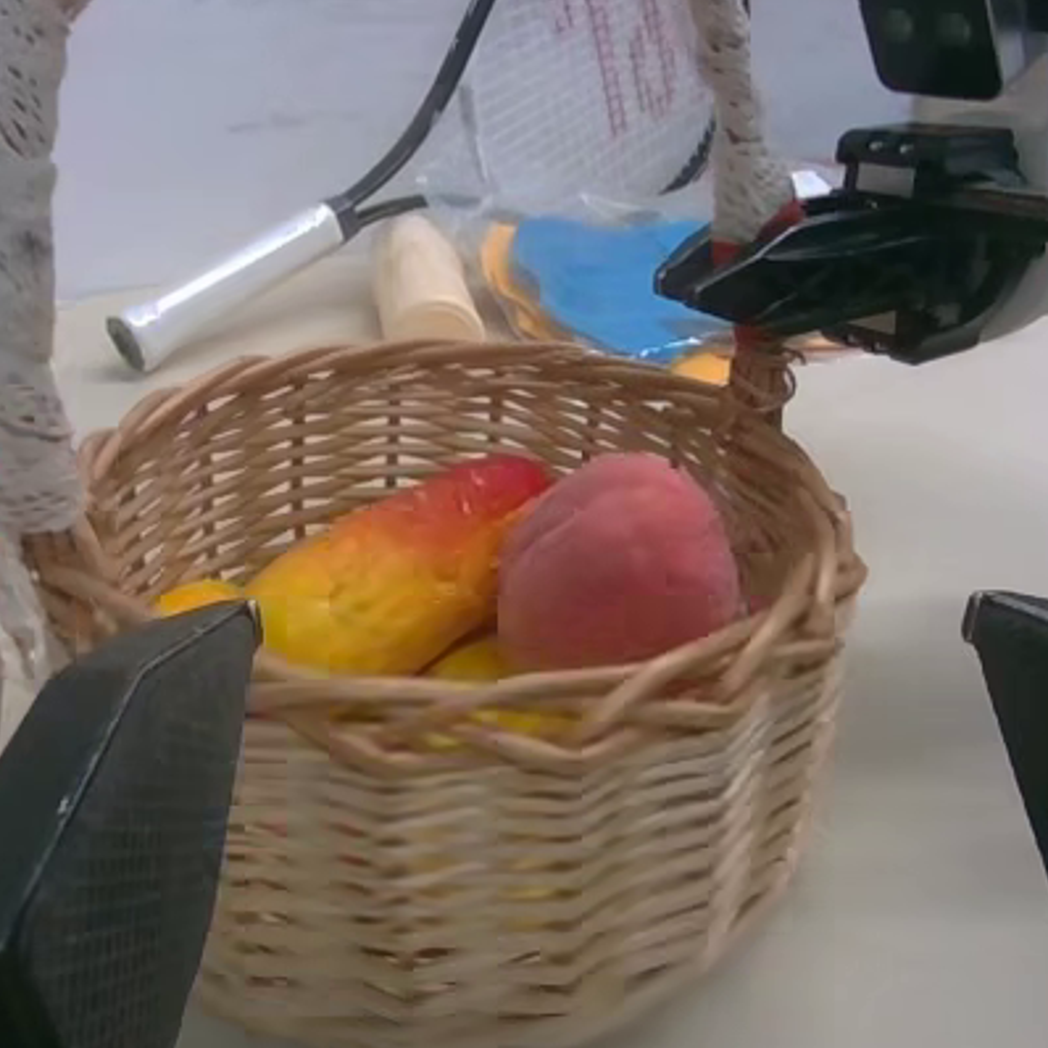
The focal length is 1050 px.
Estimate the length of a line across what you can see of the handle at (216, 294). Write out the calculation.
Real size ~ 15.9 cm
Opposite edges: (118, 351), (340, 225)
Size in pixels = sqrt((340 - 118)**2 + (351 - 225)**2) = 255 px
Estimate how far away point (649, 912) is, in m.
0.23
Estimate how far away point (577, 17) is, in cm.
73.7
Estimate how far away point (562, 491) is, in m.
0.27
